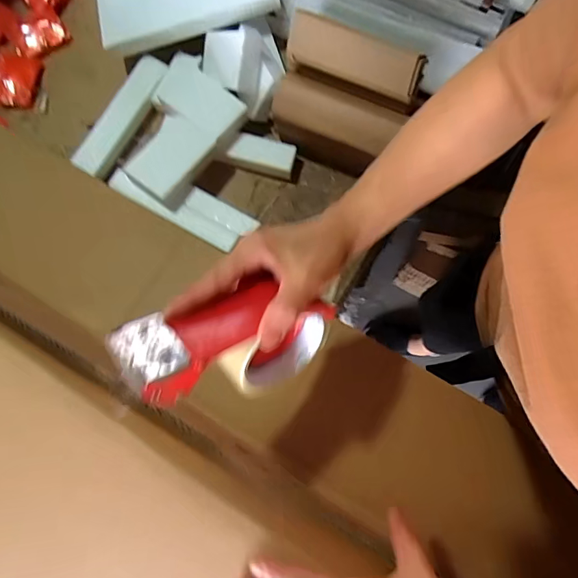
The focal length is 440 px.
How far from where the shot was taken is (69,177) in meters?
0.637

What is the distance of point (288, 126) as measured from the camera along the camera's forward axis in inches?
24.96

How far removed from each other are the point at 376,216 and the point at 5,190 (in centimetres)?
53.8

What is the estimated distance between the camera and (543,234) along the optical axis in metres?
0.249

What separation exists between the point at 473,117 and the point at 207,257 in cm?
37.5

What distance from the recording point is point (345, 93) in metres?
0.606

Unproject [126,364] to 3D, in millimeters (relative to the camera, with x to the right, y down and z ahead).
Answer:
(-106, 49, 292)

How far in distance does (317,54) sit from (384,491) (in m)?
0.562

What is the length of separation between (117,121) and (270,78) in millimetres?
230

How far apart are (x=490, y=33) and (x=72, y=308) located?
0.697 meters

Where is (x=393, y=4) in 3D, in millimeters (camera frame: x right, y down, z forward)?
(150, -407, 652)

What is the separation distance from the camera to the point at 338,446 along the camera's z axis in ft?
1.758

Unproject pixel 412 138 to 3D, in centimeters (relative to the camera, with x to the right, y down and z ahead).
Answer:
(10.0, -12.1, 36.2)

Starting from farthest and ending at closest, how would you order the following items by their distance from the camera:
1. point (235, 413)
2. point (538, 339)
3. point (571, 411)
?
point (235, 413), point (538, 339), point (571, 411)

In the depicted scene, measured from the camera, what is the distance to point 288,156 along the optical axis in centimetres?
65.0

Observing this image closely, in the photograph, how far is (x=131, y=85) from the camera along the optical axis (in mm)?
671

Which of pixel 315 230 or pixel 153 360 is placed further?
pixel 315 230

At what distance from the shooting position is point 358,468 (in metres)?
0.527

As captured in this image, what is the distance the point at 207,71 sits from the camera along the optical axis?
0.651 meters

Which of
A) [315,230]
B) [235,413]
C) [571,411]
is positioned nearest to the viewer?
[571,411]

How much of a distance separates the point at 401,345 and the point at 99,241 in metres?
0.884

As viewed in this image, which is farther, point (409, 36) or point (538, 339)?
point (409, 36)

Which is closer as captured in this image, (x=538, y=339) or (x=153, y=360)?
(x=538, y=339)
